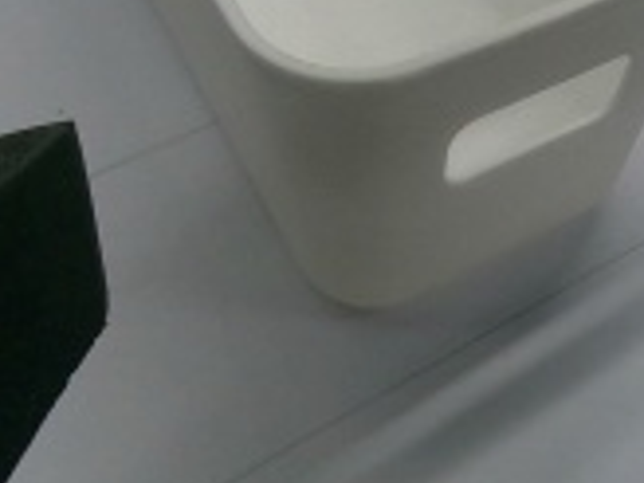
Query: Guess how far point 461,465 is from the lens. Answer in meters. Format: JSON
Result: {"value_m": 0.190}
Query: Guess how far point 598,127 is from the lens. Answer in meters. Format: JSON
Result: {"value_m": 0.175}
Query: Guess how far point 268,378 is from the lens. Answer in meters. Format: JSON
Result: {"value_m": 0.205}
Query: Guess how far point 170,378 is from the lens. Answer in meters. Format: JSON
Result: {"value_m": 0.207}
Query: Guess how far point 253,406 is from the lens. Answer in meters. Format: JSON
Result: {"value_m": 0.202}
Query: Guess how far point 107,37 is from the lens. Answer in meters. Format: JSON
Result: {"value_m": 0.265}
